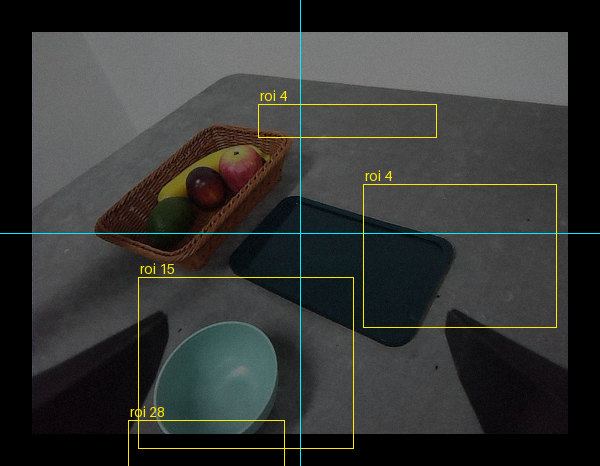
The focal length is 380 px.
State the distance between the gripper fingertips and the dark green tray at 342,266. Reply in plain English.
The gap between the jaw tips and the dark green tray at 342,266 is about 37.0 cm.
